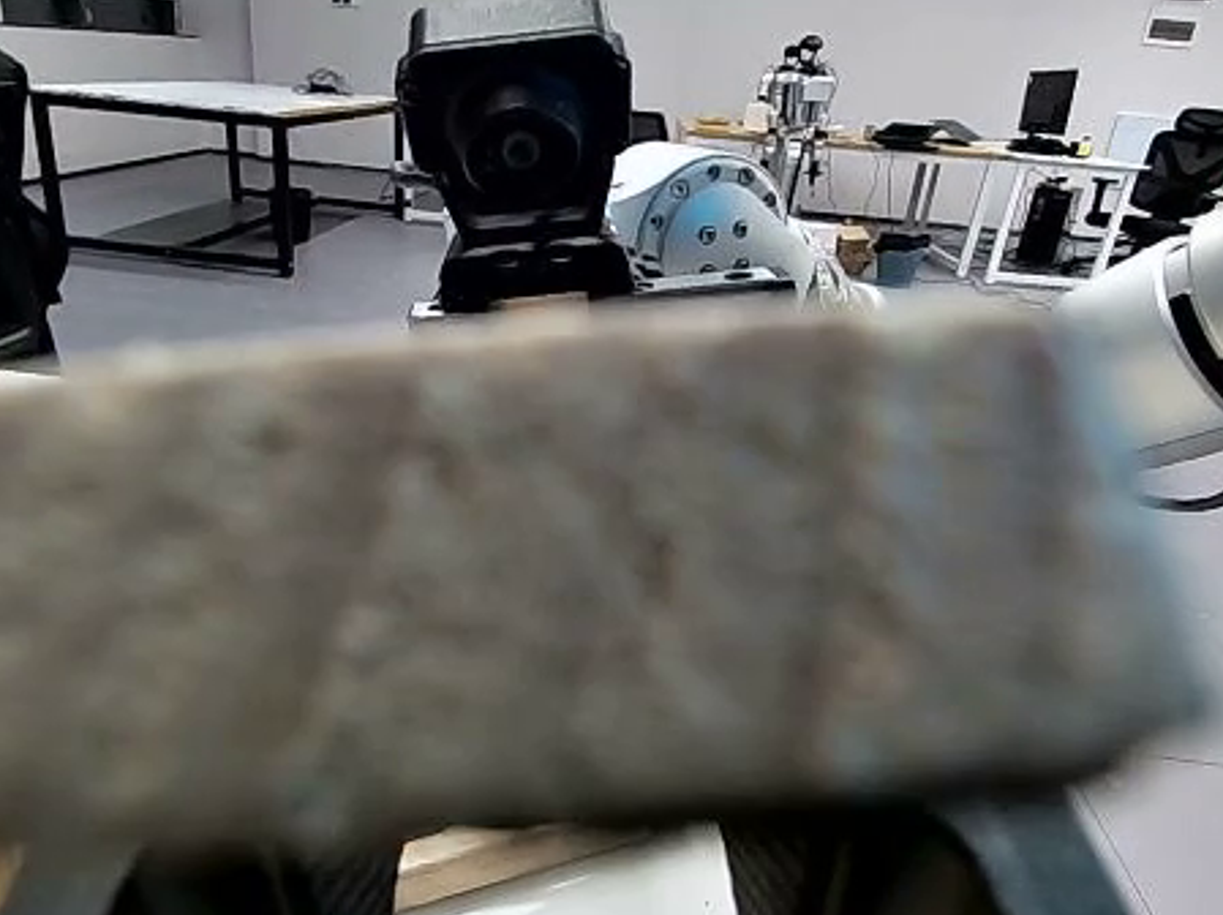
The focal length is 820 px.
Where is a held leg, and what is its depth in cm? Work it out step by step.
Location: (535, 584)
Opposite edges: (496, 329), (541, 820)
Apparent size = √((541 − 496)² + (820 − 329)²) = 493 px
Real size ≈ 3.1 cm
Distance = focal length × real size / apparent size = 820 × 3.1 / 493 = 5.2 cm
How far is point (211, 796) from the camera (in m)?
0.05
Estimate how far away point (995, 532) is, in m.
0.05
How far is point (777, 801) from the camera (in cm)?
5.1
